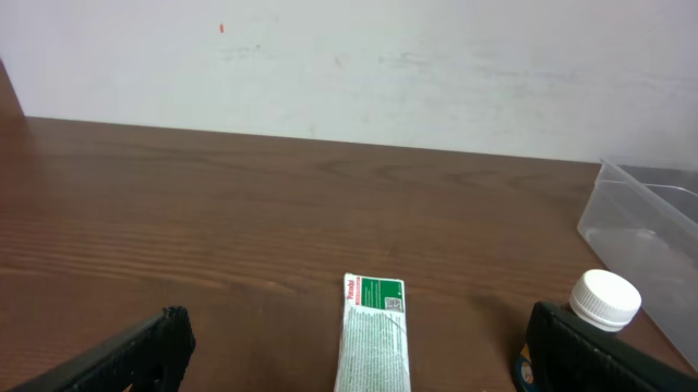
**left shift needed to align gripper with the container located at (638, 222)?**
no

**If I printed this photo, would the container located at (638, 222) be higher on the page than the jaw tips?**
Yes.

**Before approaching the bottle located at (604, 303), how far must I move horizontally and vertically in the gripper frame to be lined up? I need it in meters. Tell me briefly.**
Shift 0.139 meters right and 0.065 meters down.

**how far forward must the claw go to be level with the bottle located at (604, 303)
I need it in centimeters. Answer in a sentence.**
Measured along the approach axis, the fingertips are short of the bottle located at (604, 303) by 7.7 centimeters.

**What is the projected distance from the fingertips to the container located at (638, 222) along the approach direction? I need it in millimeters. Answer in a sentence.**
Looking down the gripper's axis, the fingertips are behind the container located at (638, 222) by 230 millimeters.

